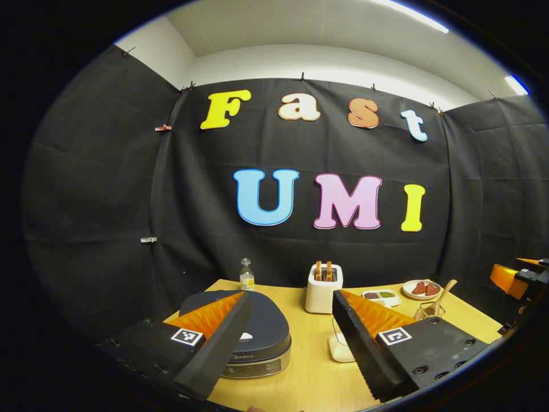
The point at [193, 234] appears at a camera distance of 93.4 cm.
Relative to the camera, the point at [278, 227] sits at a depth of 90.8 cm.
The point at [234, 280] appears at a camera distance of 90.4 cm.
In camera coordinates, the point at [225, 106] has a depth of 96.6 cm.
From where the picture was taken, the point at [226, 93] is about 97.1 cm away.
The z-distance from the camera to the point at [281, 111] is 94.6 cm.
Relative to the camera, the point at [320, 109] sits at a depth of 92.9 cm.
